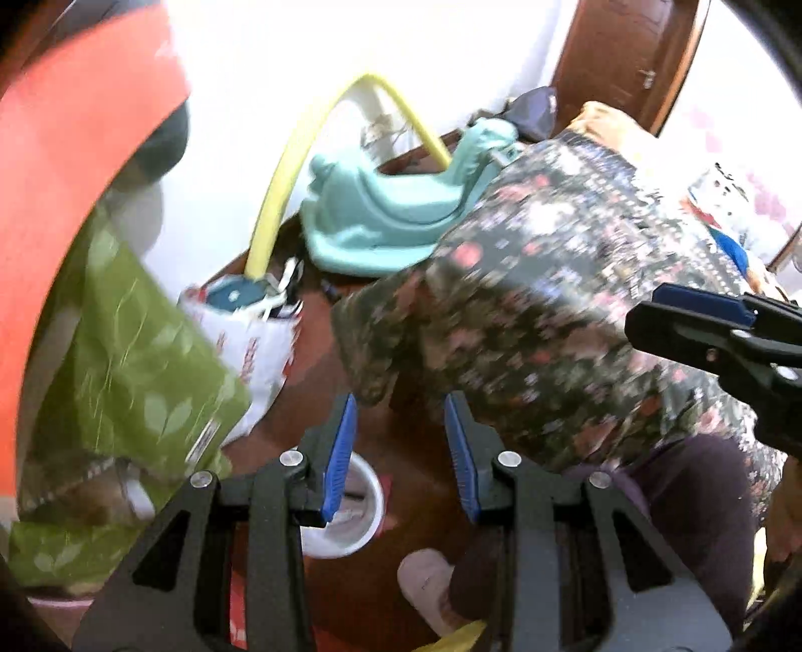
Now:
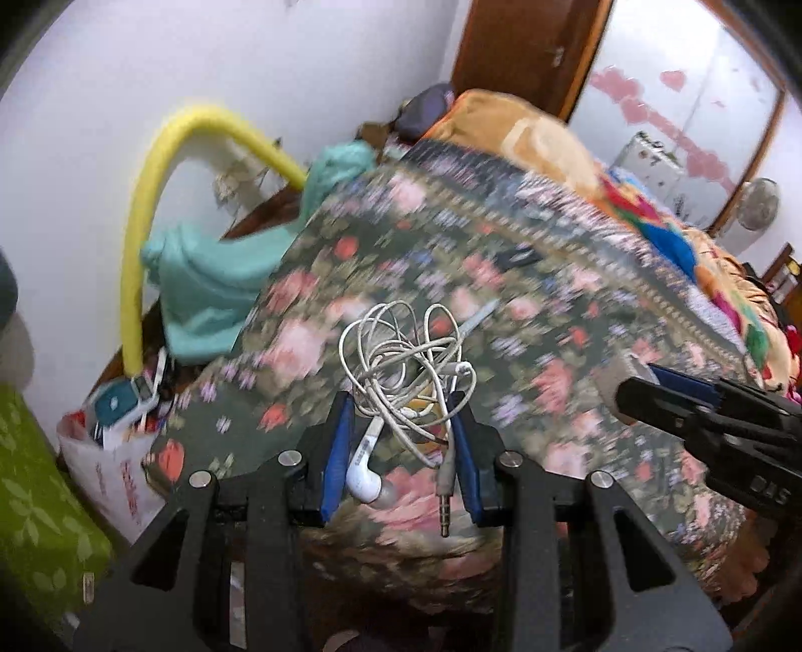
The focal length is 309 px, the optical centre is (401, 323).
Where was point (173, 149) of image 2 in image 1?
[346, 86]
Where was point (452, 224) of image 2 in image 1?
[594, 190]
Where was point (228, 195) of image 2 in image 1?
[371, 143]
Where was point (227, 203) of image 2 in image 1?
[368, 149]
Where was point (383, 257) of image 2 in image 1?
[569, 190]
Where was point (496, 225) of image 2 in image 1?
[619, 199]
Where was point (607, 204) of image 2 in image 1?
[689, 207]
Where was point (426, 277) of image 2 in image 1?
[594, 208]
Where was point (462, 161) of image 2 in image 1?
[596, 152]
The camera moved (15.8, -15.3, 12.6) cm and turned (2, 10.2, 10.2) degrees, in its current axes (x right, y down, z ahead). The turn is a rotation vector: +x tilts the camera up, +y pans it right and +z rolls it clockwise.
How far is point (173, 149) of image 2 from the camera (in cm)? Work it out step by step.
In image 1: (346, 86)
Lens distortion: too large to triangulate
Estimated depth ≈ 46.7 cm
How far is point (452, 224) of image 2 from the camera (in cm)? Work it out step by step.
In image 1: (594, 190)
Lens distortion: too large to triangulate
Estimated depth ≈ 38.6 cm
